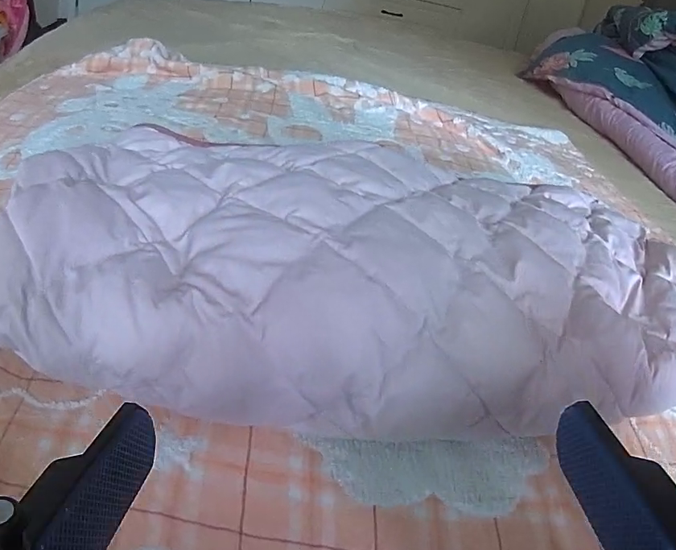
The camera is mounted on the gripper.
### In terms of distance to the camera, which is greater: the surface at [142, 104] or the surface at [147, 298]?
The surface at [142, 104]

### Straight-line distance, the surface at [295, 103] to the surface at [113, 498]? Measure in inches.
About 28.9 inches

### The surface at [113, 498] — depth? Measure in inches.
About 3.3 inches

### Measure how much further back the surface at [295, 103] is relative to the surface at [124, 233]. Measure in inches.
About 19.3 inches

